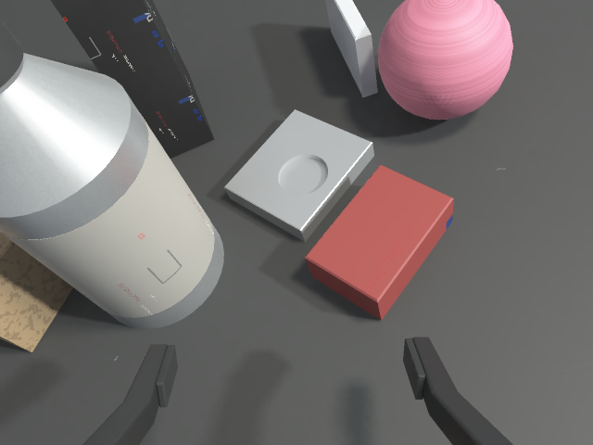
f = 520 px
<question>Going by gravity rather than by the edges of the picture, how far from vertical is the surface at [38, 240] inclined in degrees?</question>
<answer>1 deg.</answer>
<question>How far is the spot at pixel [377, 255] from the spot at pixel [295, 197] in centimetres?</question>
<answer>6.0 cm.</answer>
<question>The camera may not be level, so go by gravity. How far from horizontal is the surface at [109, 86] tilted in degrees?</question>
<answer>54 deg.</answer>
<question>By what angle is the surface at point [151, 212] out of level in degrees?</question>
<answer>90 deg.</answer>
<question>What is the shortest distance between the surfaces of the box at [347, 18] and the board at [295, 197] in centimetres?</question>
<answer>3.3 cm.</answer>
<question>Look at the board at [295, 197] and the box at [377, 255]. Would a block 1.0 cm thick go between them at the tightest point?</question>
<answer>Yes.</answer>
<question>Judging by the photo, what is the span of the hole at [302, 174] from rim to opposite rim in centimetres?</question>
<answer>2.7 cm.</answer>
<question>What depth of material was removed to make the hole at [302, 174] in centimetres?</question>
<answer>0.3 cm.</answer>
